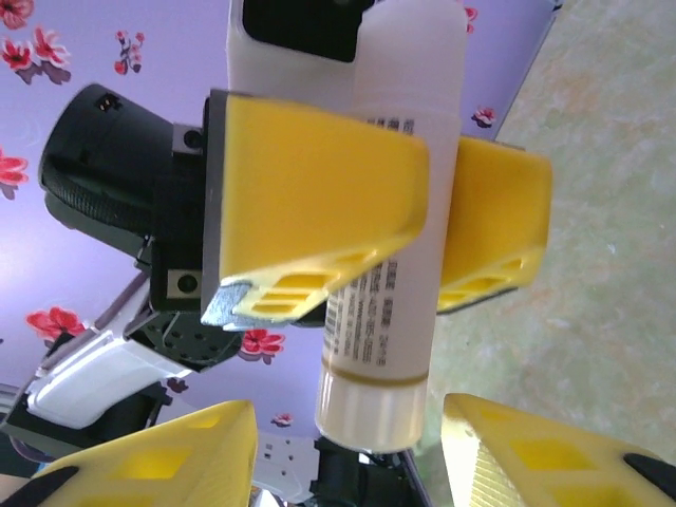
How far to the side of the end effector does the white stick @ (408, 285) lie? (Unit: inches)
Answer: Just about 0.5 in right.
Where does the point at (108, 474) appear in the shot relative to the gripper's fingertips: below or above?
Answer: In the shot, the point at (108, 474) is below the gripper's fingertips.
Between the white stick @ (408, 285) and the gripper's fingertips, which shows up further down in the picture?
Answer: The gripper's fingertips are further down in the picture.
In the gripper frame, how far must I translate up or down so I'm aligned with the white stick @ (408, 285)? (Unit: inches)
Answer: Around 1.3 in up, I think.
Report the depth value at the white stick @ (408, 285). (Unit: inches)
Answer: Approximately 3.2 in.
